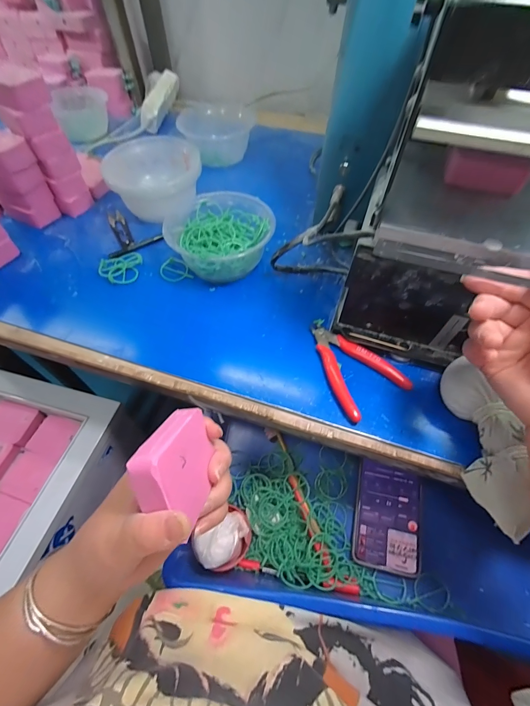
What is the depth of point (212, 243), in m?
0.381
